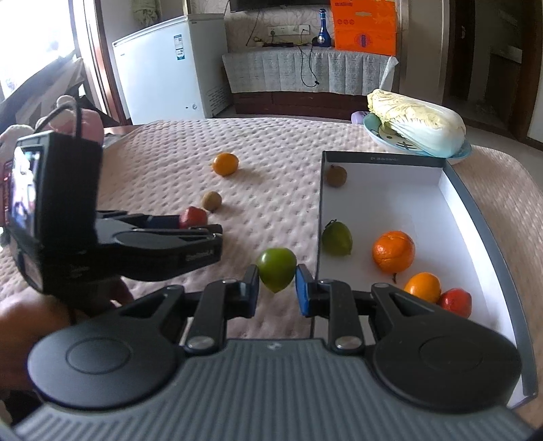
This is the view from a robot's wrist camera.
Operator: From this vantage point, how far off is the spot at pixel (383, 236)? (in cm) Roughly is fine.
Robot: 21
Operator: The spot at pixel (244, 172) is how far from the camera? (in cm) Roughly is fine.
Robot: 36
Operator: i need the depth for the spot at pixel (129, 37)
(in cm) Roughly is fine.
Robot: 137
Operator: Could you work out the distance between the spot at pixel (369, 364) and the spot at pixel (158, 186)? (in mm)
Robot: 374
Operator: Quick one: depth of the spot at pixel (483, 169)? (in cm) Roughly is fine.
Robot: 33
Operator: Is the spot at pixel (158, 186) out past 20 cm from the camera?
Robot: yes
